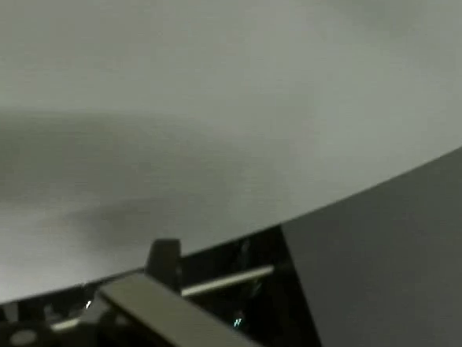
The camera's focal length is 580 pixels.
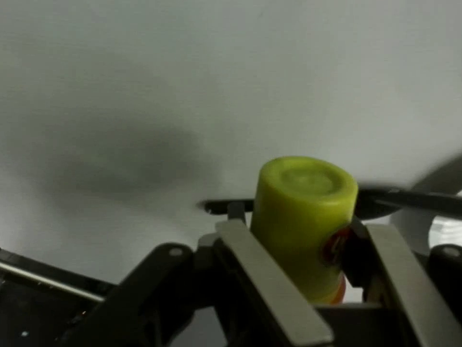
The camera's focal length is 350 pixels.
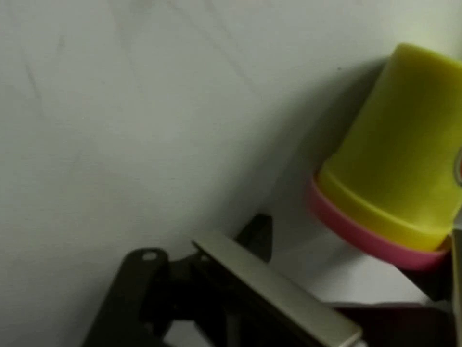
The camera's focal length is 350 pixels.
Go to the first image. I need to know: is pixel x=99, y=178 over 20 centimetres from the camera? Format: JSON {"estimate": true}
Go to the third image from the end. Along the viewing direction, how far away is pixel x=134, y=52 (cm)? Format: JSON {"estimate_cm": 25.2}
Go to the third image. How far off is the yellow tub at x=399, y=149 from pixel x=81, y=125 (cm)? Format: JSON {"estimate_cm": 10.7}
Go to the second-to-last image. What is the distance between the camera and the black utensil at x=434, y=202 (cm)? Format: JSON {"estimate_cm": 21.7}
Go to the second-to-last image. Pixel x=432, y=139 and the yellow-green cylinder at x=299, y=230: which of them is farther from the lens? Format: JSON {"estimate": "pixel x=432, y=139"}
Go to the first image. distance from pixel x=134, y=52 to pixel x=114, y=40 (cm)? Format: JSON {"estimate_cm": 1.4}
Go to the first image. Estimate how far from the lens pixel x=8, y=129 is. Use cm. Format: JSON {"estimate_cm": 27.5}
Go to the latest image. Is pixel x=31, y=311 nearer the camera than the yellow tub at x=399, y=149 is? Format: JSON {"estimate": false}
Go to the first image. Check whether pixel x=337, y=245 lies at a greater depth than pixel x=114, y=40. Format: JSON {"estimate": true}
